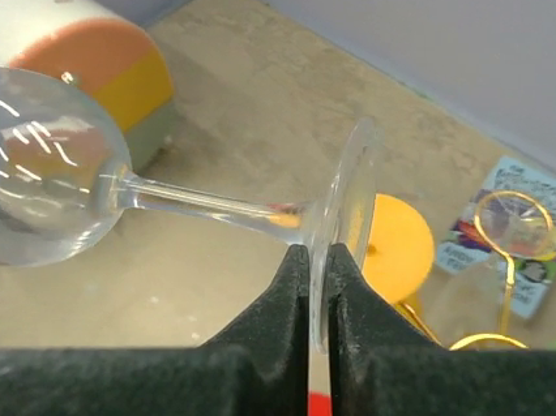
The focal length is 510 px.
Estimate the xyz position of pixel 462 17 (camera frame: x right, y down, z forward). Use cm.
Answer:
(23.7, -24.5, 63.2)

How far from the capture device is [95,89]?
58.5 cm

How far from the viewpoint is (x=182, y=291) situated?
64.3 cm

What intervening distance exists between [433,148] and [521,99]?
0.434 ft

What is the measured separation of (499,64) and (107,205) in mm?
608

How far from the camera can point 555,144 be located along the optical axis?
0.65 m

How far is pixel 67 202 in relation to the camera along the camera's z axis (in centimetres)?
16.5

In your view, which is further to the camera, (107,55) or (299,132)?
(299,132)

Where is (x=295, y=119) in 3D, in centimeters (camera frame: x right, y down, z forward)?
(2.7, -13.3, 76.5)

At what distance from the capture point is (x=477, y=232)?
62.0 centimetres

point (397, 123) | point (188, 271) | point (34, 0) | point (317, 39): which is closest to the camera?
point (34, 0)

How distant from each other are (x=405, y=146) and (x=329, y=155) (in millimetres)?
109

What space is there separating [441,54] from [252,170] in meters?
0.31

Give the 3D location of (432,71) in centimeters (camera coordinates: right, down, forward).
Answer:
(22.8, -20.2, 73.2)

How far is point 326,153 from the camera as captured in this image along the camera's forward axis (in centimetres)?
72.7

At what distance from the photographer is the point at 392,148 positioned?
721mm

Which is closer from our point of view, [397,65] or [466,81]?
[466,81]

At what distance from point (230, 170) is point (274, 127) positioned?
0.10 meters

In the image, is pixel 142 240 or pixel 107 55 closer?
pixel 107 55

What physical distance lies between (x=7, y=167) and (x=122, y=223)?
1.833 ft

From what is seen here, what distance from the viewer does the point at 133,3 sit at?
920mm

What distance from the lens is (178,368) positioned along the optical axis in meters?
0.04

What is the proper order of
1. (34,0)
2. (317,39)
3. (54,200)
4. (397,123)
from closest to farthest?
(54,200) < (34,0) < (397,123) < (317,39)
